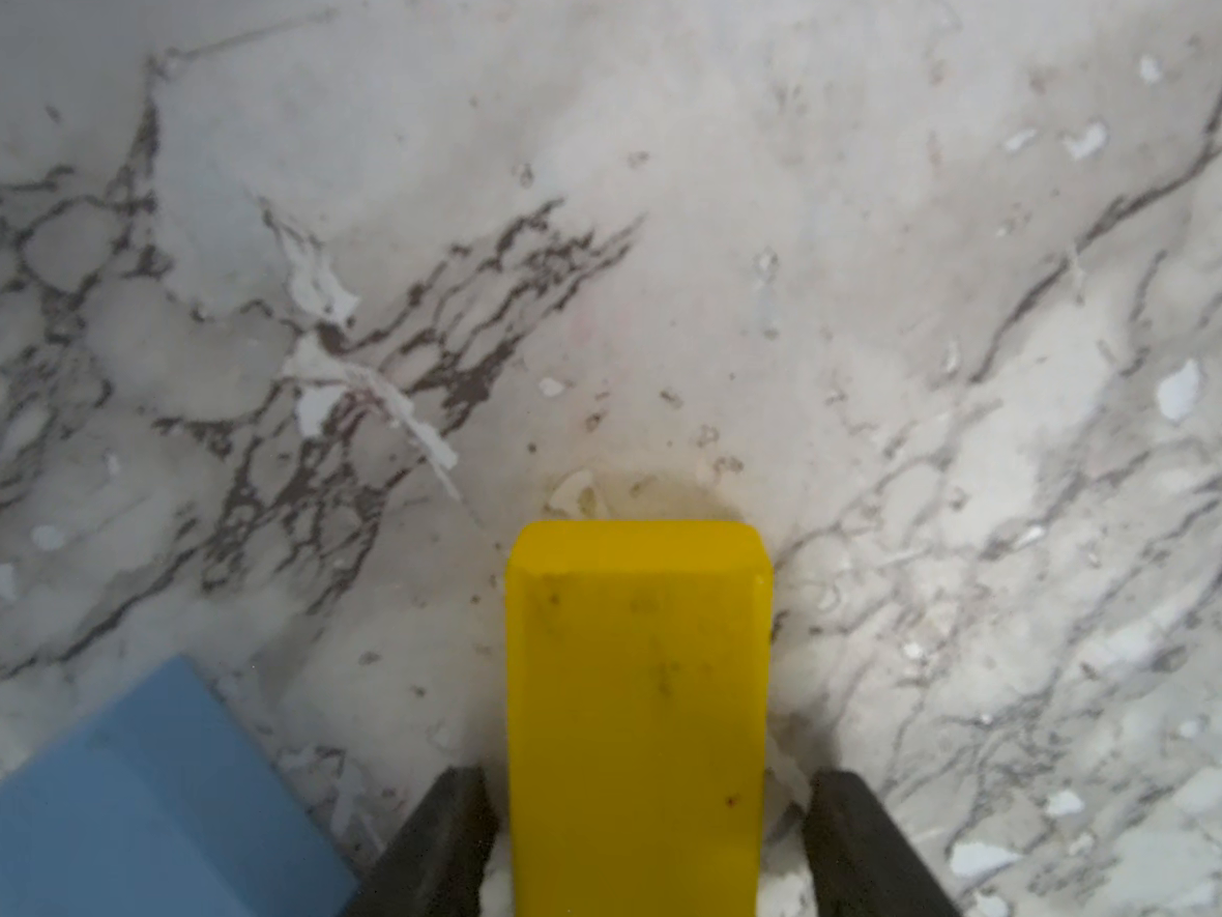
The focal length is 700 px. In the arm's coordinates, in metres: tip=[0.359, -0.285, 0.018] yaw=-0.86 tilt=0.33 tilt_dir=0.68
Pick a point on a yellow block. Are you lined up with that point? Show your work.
Yellow block: pixel (635, 602)
Spot straight below the gripper: (641, 799)
Error right in the image ≈ 0.000 m
Error up in the image ≈ 0.033 m
Image right, in the arm's axes = (cos(yaw), sin(yaw)) = (cos(-0.86), sin(-0.86)) = (0.652, -0.758)
Image up, in the arm's axes = (-sin(yaw), cos(yaw)) = (0.758, 0.652)
Move = error right × image right + error up × image up = 0.000 × (0.652, -0.758) + 0.033 × (0.758, 0.652) = (0.025, 0.022) m
New position = tip + move = (0.359, -0.285) + (0.025, 0.022) = (0.384, -0.263) m
Distance to move = √(0.025² + 0.022²) = 0.033 m
Lined up (within 0.02 m)? 0.033 ≥ 0.02, so no
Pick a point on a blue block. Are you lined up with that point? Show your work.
Blue block: pixel (144, 856)
Spot straight below the gripper: (641, 799)
Error right in the image ≈ -0.059 m
Error up in the image ≈ 0.003 m
Image right, in the arm's axes = (cos(yaw), sin(yaw)) = (cos(-0.86), sin(-0.86)) = (0.652, -0.758)
Image up, in the arm's axes = (-sin(yaw), cos(yaw)) = (0.758, 0.652)
Move = error right × image right + error up × image up = -0.059 × (0.652, -0.758) + 0.003 × (0.758, 0.652) = (-0.036, 0.047) m
New position = tip + move = (0.359, -0.285) + (-0.036, 0.047) = (0.323, -0.238) m
Distance to move = √((-0.036)² + 0.047²) = 0.059 m
Lined up (within 0.02 m)? 0.059 ≥ 0.02, so no
